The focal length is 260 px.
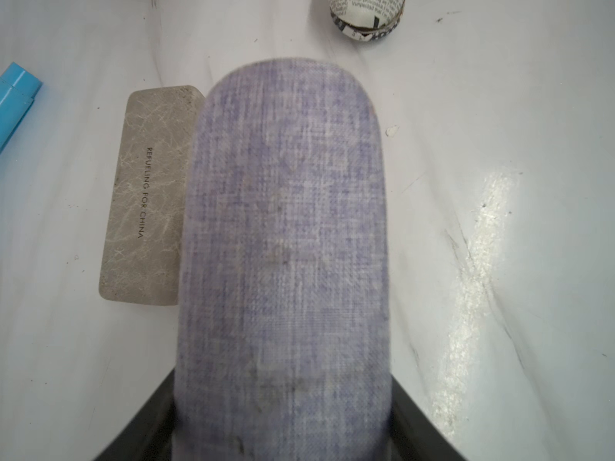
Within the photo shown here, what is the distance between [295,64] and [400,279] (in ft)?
0.51

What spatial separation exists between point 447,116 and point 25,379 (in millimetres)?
414

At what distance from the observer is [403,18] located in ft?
0.71

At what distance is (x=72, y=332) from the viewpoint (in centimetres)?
21.1

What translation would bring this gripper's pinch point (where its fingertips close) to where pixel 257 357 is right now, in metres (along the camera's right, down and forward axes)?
(-0.002, -0.019, -0.032)

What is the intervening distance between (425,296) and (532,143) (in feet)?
0.40

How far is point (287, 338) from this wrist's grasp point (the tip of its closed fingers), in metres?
0.04

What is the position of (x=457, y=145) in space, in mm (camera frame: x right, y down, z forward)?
(107, -58, 199)

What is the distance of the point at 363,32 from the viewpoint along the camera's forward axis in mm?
201

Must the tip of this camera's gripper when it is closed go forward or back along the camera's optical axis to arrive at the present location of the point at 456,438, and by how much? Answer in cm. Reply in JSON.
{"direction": "forward", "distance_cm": 8.0}

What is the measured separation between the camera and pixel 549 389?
0.17m

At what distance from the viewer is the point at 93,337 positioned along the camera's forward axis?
20.8 centimetres

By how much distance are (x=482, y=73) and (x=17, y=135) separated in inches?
17.64

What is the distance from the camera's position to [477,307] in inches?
7.25

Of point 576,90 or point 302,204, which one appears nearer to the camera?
point 302,204

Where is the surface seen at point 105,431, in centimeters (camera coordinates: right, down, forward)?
(-16.5, 15.4, 19.7)

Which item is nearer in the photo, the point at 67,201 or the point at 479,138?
the point at 479,138

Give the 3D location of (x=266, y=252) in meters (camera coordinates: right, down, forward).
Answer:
(-0.011, 0.005, 0.065)

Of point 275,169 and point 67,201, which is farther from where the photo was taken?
point 67,201

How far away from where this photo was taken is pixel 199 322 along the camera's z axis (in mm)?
66

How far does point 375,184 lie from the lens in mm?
74

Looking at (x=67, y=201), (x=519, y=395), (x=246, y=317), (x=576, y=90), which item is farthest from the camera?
(x=67, y=201)

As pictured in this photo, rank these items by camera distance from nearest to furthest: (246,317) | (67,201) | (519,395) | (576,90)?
1. (246,317)
2. (519,395)
3. (576,90)
4. (67,201)

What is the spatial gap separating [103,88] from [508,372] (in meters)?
0.41

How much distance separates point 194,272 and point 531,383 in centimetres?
21.2

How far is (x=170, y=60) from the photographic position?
23.7 centimetres

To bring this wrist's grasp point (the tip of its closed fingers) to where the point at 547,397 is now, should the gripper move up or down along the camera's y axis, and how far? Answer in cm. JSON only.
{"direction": "down", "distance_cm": 4.5}
